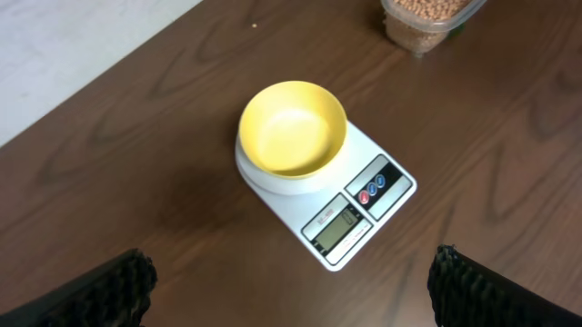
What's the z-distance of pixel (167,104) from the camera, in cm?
45.2
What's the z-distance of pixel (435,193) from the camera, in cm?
36.9
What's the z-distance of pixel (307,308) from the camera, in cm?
32.9
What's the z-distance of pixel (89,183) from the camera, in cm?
41.0
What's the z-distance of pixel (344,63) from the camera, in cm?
45.8
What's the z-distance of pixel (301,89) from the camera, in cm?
35.2
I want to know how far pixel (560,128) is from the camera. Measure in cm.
39.1
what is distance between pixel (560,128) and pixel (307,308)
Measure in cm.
40.5
